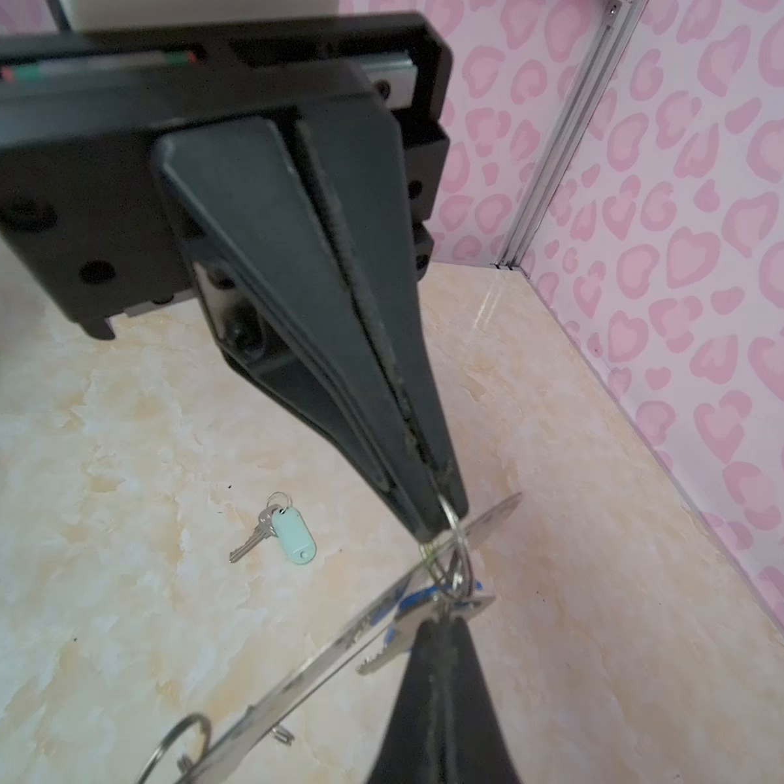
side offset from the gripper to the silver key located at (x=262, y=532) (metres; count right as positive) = -0.143
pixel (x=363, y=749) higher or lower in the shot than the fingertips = lower
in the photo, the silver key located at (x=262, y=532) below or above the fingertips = above
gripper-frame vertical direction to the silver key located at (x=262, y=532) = down
